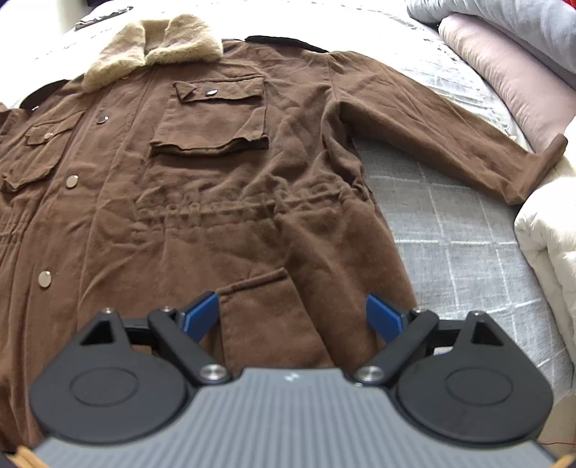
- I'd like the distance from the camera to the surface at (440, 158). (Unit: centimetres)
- Its depth is about 24.1 cm.
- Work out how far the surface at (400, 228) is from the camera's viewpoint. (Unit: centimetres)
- The depth is 21.9 cm.
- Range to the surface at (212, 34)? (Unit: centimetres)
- The camera is 31.7 cm from the surface at (212, 34).
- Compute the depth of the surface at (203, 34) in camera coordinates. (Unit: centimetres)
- Around 31.2 cm.
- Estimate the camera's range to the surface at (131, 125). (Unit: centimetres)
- Estimated at 24.5 cm.
